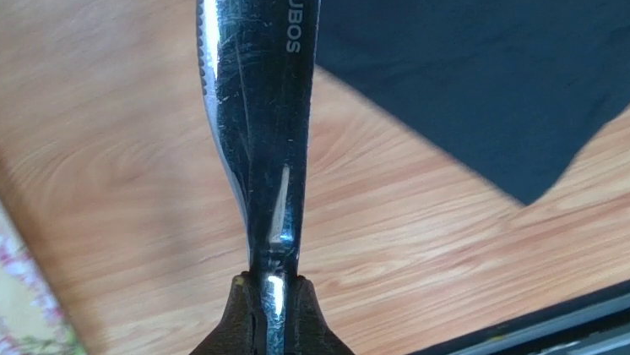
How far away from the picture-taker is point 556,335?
351 millimetres

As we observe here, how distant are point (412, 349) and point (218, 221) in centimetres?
15.2

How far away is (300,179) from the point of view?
4.96 inches

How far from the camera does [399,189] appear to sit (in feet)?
0.846

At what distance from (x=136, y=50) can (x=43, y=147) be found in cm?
5.6

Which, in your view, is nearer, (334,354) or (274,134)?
(334,354)

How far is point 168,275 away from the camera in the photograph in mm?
257

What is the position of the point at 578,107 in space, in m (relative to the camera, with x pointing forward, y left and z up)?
(0.252, -0.116, 0.030)

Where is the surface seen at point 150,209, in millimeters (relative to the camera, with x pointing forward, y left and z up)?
(236, 72, -14)

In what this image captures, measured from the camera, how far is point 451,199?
26.7 cm

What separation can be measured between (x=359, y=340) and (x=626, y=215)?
0.157 metres

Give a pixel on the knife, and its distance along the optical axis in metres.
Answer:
(260, 61), 0.112 metres

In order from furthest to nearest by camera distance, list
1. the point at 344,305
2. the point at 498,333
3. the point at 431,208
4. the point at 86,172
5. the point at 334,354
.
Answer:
the point at 498,333, the point at 344,305, the point at 431,208, the point at 86,172, the point at 334,354

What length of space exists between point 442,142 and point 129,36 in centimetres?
13.7

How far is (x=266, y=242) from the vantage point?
13.1cm

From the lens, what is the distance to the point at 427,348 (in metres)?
0.326

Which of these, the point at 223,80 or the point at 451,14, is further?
the point at 451,14

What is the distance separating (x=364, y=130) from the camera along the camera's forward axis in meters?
0.237
